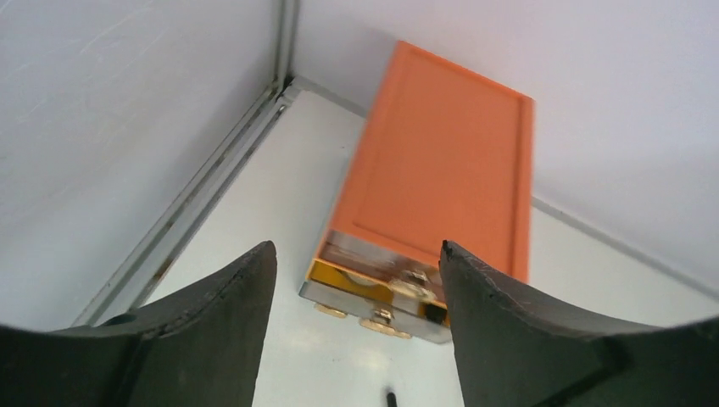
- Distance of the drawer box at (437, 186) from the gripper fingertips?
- about 17.6 cm
